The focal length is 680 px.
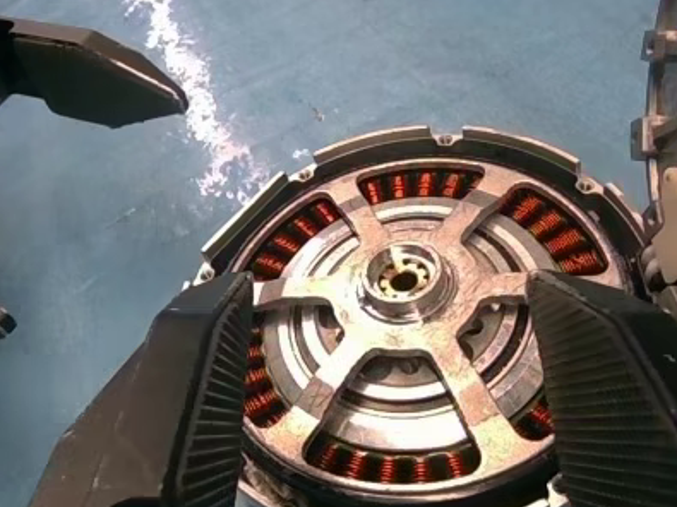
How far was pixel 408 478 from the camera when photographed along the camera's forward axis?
4.59 inches

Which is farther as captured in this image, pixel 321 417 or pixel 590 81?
pixel 590 81

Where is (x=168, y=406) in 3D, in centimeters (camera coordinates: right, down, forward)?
(-1.8, 1.6, 7.1)

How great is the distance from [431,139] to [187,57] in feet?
0.515

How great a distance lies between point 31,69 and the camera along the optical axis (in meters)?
0.182

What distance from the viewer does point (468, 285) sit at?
0.134 meters

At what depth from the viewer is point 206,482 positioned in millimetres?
72

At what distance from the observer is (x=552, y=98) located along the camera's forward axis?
20.9 centimetres

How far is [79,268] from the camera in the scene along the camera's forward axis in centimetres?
20.8

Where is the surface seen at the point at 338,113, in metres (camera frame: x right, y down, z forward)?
(0.000, -0.047, 0.230)

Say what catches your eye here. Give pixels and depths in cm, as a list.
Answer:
- spoked rotor (403, 321): 13.2 cm

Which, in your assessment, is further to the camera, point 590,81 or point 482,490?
point 590,81

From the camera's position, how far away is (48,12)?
33.8 cm

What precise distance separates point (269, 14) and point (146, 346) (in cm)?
23.3

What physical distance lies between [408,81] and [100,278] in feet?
0.394

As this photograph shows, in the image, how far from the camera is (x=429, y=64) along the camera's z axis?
235 mm

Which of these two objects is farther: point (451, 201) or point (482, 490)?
point (451, 201)
